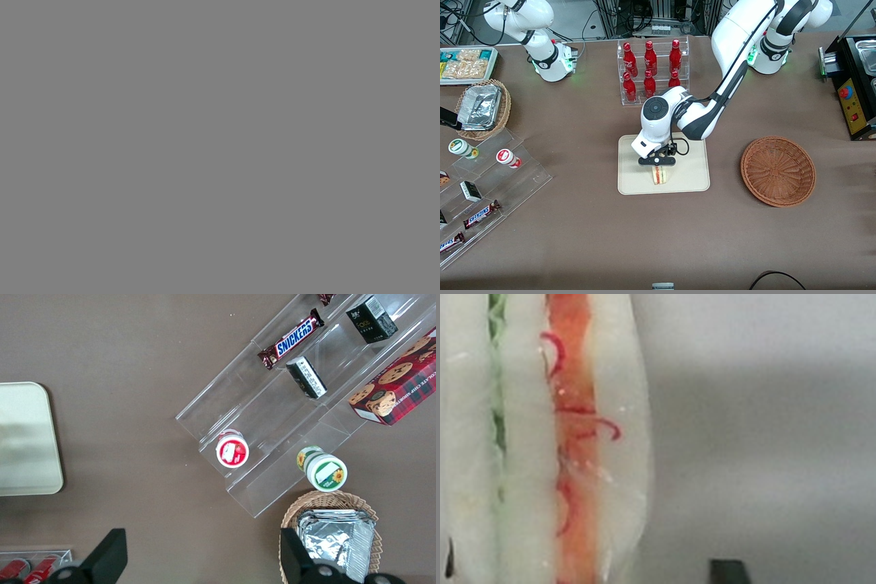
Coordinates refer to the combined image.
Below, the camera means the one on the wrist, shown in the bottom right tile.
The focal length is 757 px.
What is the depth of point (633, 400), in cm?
18.2
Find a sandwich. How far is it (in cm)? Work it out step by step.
Location: (548, 470)
Edges: (447, 498), (651, 490)
Size in pixels = √((651 − 447)² + (498 − 490)²) = 204 px
Actual size ≈ 4.8 cm
Distance from the camera = focal length × actual size / size in pixels = 757 × 4.8 / 204 = 17.8 cm
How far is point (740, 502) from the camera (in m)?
0.250
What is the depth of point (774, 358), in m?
0.244
